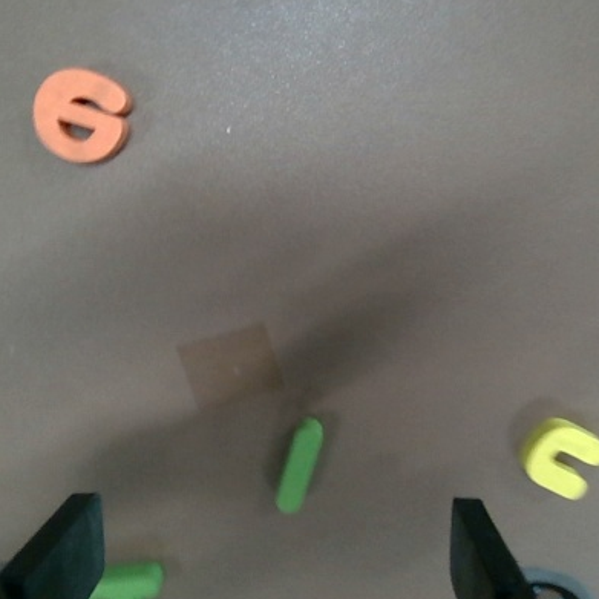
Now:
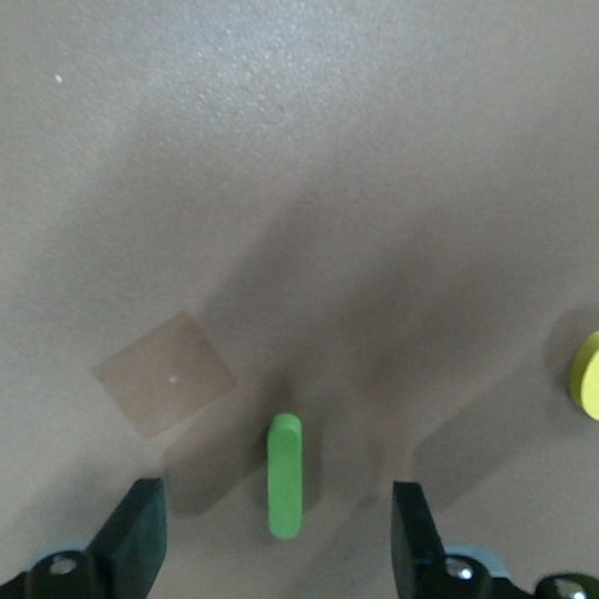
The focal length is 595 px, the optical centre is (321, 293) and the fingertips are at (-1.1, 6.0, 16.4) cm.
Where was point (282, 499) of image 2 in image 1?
[293, 483]
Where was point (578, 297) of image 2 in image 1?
[545, 391]
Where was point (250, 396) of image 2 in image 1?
[290, 398]
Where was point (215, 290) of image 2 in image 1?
[290, 313]
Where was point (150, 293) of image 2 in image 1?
[242, 302]
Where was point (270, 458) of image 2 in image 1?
[292, 451]
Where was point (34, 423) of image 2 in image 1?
[117, 376]
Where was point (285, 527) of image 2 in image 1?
[289, 504]
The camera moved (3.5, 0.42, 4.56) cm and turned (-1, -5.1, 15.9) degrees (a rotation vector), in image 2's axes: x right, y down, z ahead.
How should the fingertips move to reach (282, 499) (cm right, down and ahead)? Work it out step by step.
In image 1: (293, 483)
Lens distortion: small
Without the rotation = (293, 483) rotated by (1, 5.1, -15.9) degrees = (397, 466)
Parallax in x = 397 − 282 = 115 px
Pixels from centre = 397 − 321 = 76 px
Depth = (focal length × move right − pixels from centre × move ahead) ÷ parallax = (595 × 3.5 − 76 × 4.56) ÷ 115 = (2082.5 − 346.56) ÷ 115 = 1735.94 ÷ 115 = 15.1 cm
Right of the camera = (x − centre x) × depth ÷ focal length = (282 − 321) × 15.1 ÷ 595 = -1.0 cm
Down from the camera = (y − centre y) × depth ÷ focal length = (499 − 293) × 15.1 ÷ 595 = 5.2 cm
From the fingertips = (right, down, depth) − fingertips = (-1.0, 5.2, 15.1) − (-1.1, 6.0, 16.4) = (0.1, -0.8, -1.3) cm
Between the fingers? yes
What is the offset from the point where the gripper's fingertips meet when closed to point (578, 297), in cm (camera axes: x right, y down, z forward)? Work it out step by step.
In image 1: (545, 391)
Lens distortion: small
Without the rotation = (545, 391) rotated by (1, 5.1, -15.9) degrees = (625, 309)
Parallax in x = 625 − 578 = 47 px
Pixels from centre = 625 − 321 = 304 px
Depth = (focal length × move right − pixels from centre × move ahead) ÷ parallax = (595 × 3.5 − 304 × 4.56) ÷ 47 = (2082.5 − 1386.24) ÷ 47 = 696.26 ÷ 47 = 14.8 cm
Right of the camera = (x − centre x) × depth ÷ focal length = (578 − 321) × 14.8 ÷ 595 = 6.4 cm
Down from the camera = (y − centre y) × depth ÷ focal length = (297 − 293) × 14.8 ÷ 595 = 0.1 cm
From the fingertips = (right, down, depth) − fingertips = (6.4, 0.1, 14.8) − (-1.1, 6.0, 16.4) = (7.5, -5.9, -1.6) cm
Between the fingers? no
